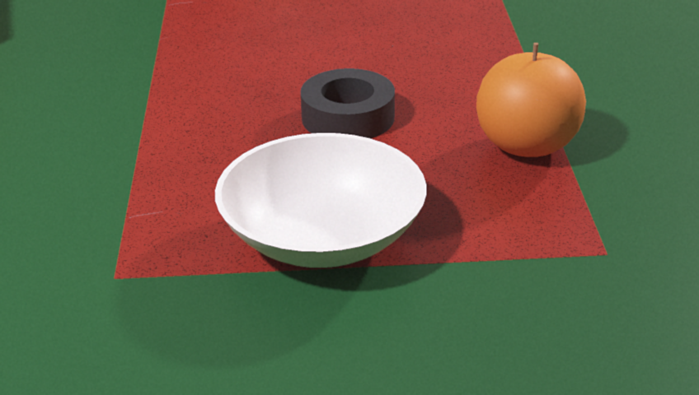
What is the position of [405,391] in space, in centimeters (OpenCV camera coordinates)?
(2.4, 8.4, 47.7)

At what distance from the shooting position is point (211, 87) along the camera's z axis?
0.705 metres

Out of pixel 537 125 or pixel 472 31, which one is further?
pixel 472 31

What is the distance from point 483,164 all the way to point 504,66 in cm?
5.7

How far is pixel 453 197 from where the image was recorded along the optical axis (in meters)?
0.597

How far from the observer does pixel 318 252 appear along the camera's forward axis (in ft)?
1.678

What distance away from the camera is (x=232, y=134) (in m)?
0.656

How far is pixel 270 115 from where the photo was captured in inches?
26.54

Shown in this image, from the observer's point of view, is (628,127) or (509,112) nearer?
(509,112)

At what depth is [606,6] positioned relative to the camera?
2.614 ft

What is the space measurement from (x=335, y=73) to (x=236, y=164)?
0.130m

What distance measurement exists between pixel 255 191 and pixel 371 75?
134 millimetres

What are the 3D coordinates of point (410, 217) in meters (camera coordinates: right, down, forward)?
(0.029, 0.010, 0.532)

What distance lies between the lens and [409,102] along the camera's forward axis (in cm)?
68.5

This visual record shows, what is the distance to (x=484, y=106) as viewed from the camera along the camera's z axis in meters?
0.611

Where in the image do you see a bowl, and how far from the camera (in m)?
(321, 198), 0.592 m

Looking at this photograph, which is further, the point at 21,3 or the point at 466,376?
the point at 21,3

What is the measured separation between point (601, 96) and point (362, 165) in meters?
0.184
